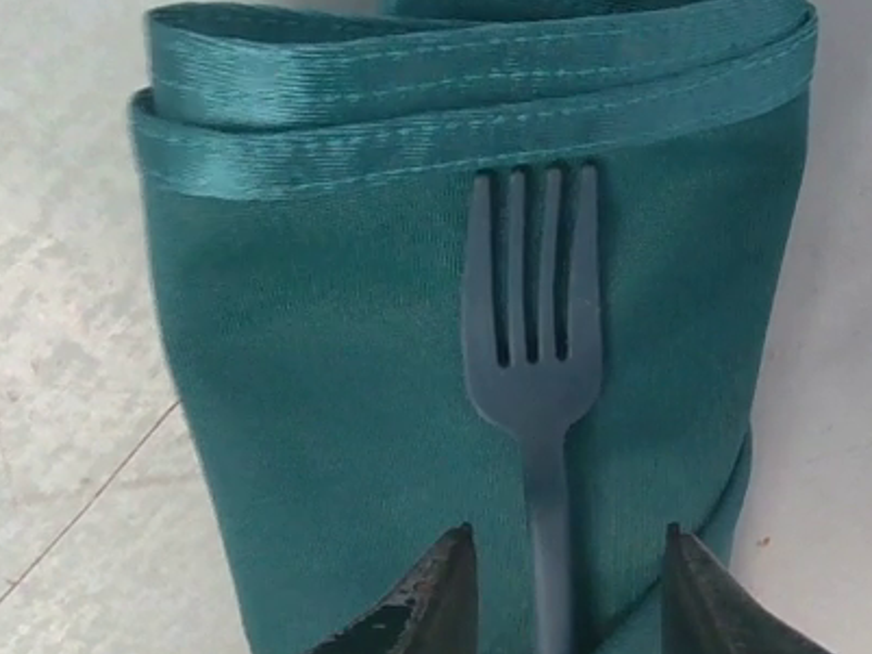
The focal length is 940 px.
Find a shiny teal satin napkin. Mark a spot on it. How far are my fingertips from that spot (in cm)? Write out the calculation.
Where the fingertips would meet: pixel (567, 546), depth ≈ 14.9 cm
Shiny teal satin napkin: pixel (599, 42), depth ≈ 11.5 cm
Forward = object depth - fingertip depth = 11.5 - 14.9 = -3.4 cm
Right of the fingertips ≈ 0.4 cm
Down from the fingertips ≈ -6.6 cm
Total distance = √(forward² + right² + down²) = √((-3.4)² + 0.4² + (-6.6)²) = 7.4 cm
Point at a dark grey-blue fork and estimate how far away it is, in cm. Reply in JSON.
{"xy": [527, 277], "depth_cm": 13.8}
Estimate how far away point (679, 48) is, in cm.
11.8
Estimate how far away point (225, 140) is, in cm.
11.2
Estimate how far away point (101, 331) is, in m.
0.158
